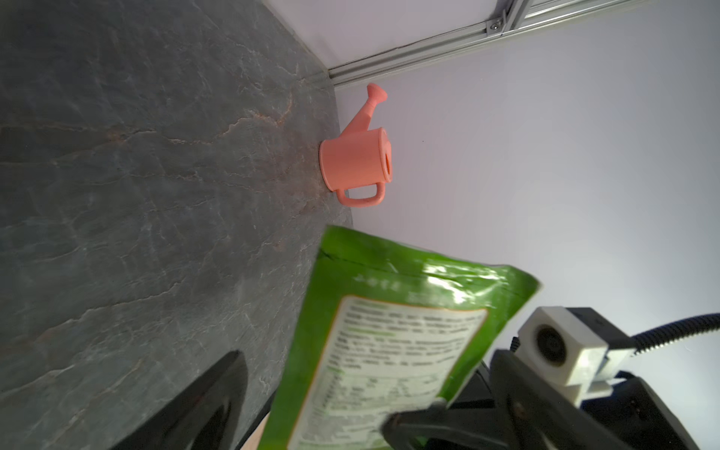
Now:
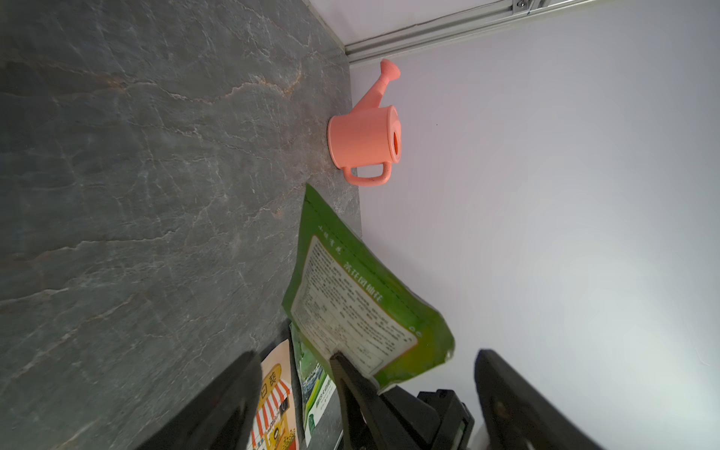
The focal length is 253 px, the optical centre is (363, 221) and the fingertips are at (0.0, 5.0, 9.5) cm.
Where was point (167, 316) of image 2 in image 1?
[177, 375]
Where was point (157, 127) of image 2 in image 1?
[158, 175]
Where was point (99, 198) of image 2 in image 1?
[103, 260]
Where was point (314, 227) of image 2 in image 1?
[347, 281]
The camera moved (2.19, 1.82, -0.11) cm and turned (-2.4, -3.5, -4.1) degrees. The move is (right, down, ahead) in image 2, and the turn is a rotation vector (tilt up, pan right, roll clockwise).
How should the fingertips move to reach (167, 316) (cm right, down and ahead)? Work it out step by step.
Match in image 1: (177, 375)
Lens distortion: small
With the camera's turn undone = (177, 375) rotated by (2.4, 3.5, 4.1) degrees = (194, 343)
Disparity in x = 194 - 167 = 27 px
Pixels from centre = 194 - 363 = -169 px
Depth = (focal length × move right - pixels from centre × move ahead) / disparity = (253 × 2.19 - (-169) × (-0.11)) / 27 = (554.07 - 18.59) / 27 = 535.48 / 27 = 19.8 cm
Right of the camera ≈ -15.3 cm
Down from the camera ≈ 7.0 cm
Offset = (right, down, depth) - fingertips = (-15.3, 7.0, 19.8) - (0.0, 5.0, 9.5) = (-15.3, 2.0, 10.3) cm
Between the fingers? no
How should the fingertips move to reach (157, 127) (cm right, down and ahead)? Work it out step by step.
Match in image 1: (158, 175)
Lens distortion: small
With the camera's turn undone = (158, 175) rotated by (2.4, 3.5, 4.1) degrees = (185, 153)
Disparity in x = 185 - 157 = 28 px
Pixels from centre = 185 - 363 = -178 px
Depth = (focal length × move right - pixels from centre × move ahead) / disparity = (253 × 2.19 - (-178) × (-0.11)) / 28 = (554.07 - 19.58) / 28 = 534.49 / 28 = 19.1 cm
Right of the camera ≈ -15.6 cm
Down from the camera ≈ -6.7 cm
Offset = (right, down, depth) - fingertips = (-15.6, -6.7, 19.1) - (0.0, 5.0, 9.5) = (-15.6, -11.7, 9.6) cm
Between the fingers? no
